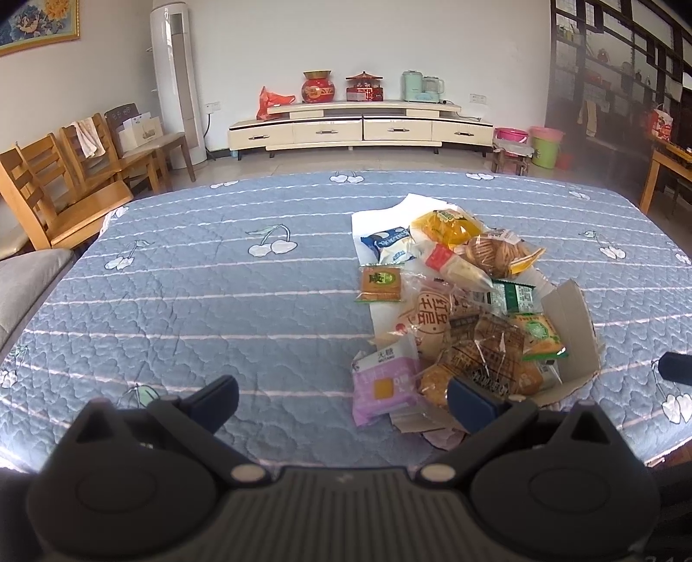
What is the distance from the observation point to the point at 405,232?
389 millimetres

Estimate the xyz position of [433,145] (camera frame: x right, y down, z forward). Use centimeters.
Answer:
(76.3, -133.9, 246.2)

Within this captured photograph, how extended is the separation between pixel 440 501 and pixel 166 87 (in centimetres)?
313.2

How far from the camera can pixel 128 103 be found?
5.915 feet

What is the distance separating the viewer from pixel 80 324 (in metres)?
0.335

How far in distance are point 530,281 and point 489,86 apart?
9.783 ft

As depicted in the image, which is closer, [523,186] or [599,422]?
[599,422]

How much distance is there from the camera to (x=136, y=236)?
0.516 m

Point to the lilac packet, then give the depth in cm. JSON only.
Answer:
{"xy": [383, 382], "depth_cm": 22.9}

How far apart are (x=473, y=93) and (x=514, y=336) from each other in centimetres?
303.0

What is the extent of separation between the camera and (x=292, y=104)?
2.408 meters

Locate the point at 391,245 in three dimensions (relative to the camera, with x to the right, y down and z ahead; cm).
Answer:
(5.5, -6.7, 37.3)

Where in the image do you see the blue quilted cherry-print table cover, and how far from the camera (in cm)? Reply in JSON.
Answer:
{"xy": [195, 302], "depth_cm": 35.9}

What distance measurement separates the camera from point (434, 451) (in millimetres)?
216

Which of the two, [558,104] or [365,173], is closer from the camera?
[365,173]

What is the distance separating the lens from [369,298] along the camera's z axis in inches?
13.57

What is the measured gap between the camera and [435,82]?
221.4 cm

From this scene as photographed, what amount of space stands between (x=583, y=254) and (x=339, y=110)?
2519mm

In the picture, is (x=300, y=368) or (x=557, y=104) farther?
(x=557, y=104)
